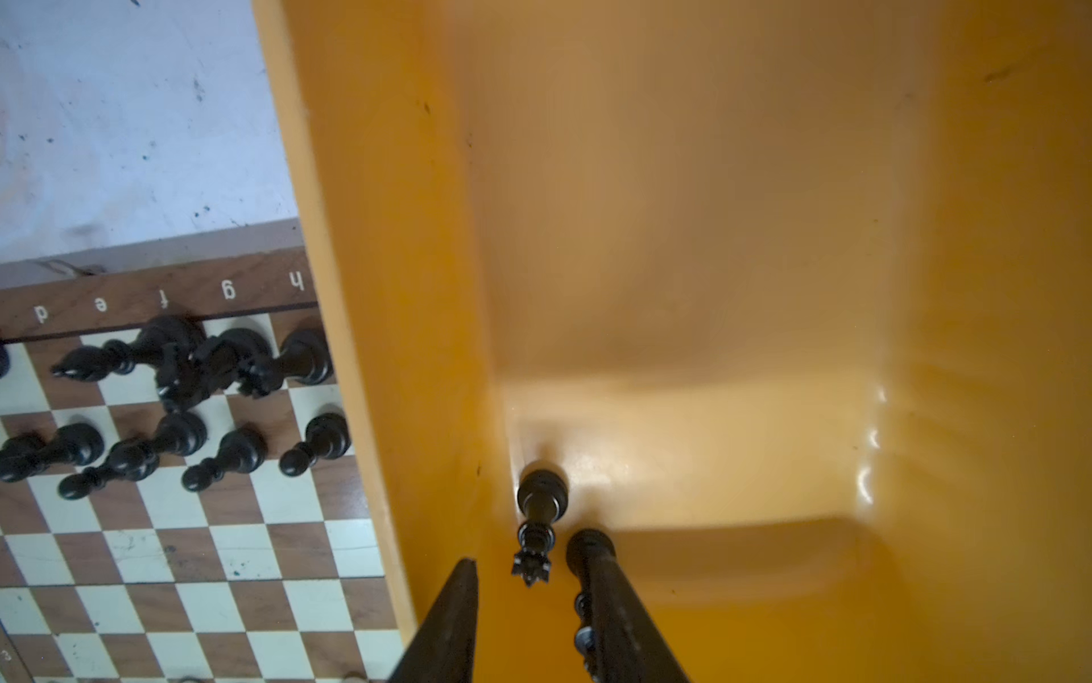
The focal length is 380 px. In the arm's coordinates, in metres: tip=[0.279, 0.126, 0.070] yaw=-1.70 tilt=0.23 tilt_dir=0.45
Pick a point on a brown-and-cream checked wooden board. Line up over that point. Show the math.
Brown-and-cream checked wooden board: pixel (157, 581)
Spot straight below the gripper: (549, 460)
Error right in the picture ~ -0.170 m
Error up in the picture ~ -0.056 m
Picture right, in the arm's axes = (cos(yaw), sin(yaw)) = (cos(-1.70), sin(-1.70)) = (-0.129, -0.992)
Picture up, in the arm's axes = (-sin(yaw), cos(yaw)) = (0.992, -0.129)
Move = error right * picture right + error up * picture up = -0.170 * (-0.129, -0.992) + (-0.056) * (0.992, -0.129) = (-0.034, 0.176) m
Target = tip + move = (0.279, 0.126) + (-0.034, 0.176) = (0.245, 0.302) m
Length of the move = sqrt((-0.034)**2 + 0.176**2) = 0.179 m
Already lined up (within 0.02 m)? 0.179 >= 0.02, so no
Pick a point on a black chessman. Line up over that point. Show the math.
Black chessman: pixel (240, 453)
Spot straight below the gripper: (549, 460)
Error right in the picture ~ -0.109 m
Error up in the picture ~ 0.008 m
Picture right, in the arm's axes = (cos(yaw), sin(yaw)) = (cos(-1.70), sin(-1.70)) = (-0.129, -0.992)
Picture up, in the arm's axes = (-sin(yaw), cos(yaw)) = (0.992, -0.129)
Move = error right * picture right + error up * picture up = -0.109 * (-0.129, -0.992) + 0.008 * (0.992, -0.129) = (0.022, 0.107) m
Target = tip + move = (0.279, 0.126) + (0.022, 0.107) = (0.301, 0.233) m
Length of the move = sqrt(0.022**2 + 0.107**2) = 0.109 m
Already lined up (within 0.02 m)? 0.109 >= 0.02, so no
